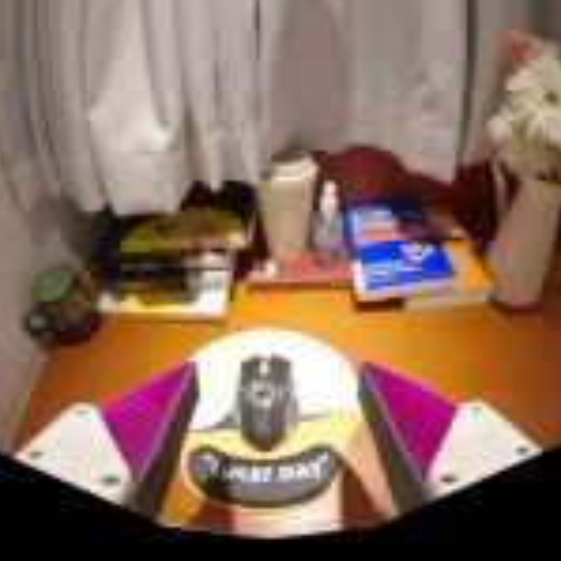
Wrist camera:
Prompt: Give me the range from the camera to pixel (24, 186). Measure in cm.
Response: 34.9

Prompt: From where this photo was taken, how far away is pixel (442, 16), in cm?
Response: 23.6

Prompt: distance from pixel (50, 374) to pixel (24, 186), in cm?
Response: 28.5

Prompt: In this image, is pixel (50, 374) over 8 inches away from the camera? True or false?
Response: true

